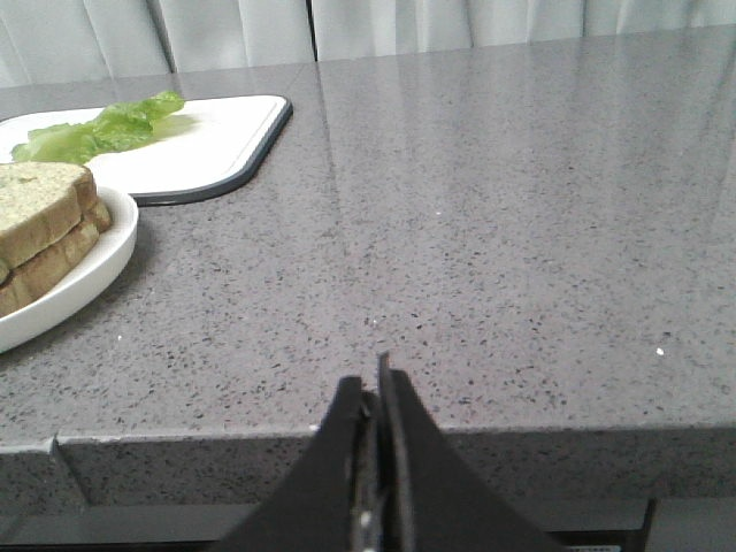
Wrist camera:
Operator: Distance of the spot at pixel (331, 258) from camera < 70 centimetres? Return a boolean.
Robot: True
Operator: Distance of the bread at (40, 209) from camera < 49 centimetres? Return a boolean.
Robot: True
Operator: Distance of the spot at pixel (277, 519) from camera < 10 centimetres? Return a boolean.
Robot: True
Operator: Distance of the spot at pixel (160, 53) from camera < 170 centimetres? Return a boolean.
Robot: True
